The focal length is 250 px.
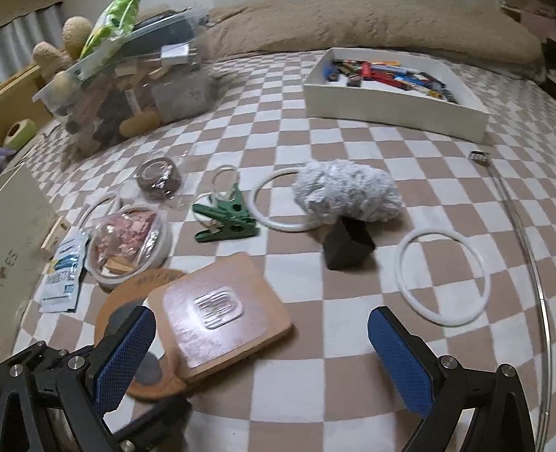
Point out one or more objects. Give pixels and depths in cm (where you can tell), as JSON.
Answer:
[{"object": "coaster", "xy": [117, 302], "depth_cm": 15.2}, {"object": "clear bin", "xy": [126, 89]}, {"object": "white container", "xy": [395, 106], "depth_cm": 27.5}, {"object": "black cube", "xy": [346, 245], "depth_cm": 15.3}, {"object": "metal rod", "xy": [522, 240]}, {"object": "wooden block", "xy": [219, 314], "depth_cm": 13.5}]

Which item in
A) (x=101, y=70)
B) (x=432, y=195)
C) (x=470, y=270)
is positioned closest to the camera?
(x=470, y=270)

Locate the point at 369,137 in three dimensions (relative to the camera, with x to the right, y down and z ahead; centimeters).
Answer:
(11.2, -10.9, 28.3)

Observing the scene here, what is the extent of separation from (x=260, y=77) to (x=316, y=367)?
557mm

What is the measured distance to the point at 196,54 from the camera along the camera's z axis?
1.144ft

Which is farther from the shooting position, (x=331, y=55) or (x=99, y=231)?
(x=331, y=55)

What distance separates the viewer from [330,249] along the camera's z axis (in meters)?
0.168

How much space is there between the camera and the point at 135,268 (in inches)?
7.05

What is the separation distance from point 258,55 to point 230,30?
0.154 m

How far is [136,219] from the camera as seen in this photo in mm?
197

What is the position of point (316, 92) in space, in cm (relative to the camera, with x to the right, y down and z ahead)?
(5.4, -17.9, 30.2)

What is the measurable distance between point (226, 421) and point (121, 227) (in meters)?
0.178

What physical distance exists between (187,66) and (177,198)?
0.275 m

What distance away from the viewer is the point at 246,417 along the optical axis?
0.353ft

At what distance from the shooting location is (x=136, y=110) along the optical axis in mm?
387

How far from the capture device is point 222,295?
0.144m

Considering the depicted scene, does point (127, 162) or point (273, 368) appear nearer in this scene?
point (273, 368)

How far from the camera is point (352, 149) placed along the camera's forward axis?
26.6cm
